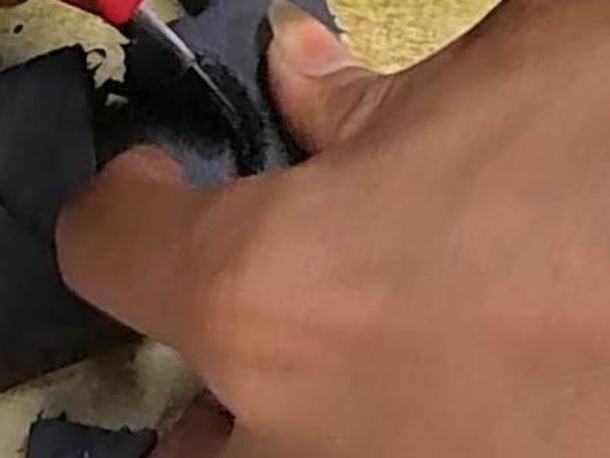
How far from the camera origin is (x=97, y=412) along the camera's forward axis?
0.151m

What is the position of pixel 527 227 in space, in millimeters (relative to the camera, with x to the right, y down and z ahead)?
(18, 0, 75)

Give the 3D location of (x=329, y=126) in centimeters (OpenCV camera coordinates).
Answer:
(0.4, -1.6, 14.0)

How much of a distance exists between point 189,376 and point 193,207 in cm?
6.7

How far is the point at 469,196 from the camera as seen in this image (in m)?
0.078

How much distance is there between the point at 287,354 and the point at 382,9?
5.11 inches

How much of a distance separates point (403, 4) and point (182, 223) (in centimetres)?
11.7

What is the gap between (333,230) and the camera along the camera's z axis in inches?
3.17

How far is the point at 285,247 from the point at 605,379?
0.029 metres

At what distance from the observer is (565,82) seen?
80 millimetres

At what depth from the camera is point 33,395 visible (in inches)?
5.92

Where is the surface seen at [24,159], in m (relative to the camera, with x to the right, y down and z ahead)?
(-0.047, -0.012, 0.147)

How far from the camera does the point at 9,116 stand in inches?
5.89

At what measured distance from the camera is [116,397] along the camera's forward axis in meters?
0.153

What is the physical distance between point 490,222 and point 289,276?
1.8 cm

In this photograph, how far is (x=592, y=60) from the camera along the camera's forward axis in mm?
80

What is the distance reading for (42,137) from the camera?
149mm

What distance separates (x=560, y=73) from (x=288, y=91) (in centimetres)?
7.2
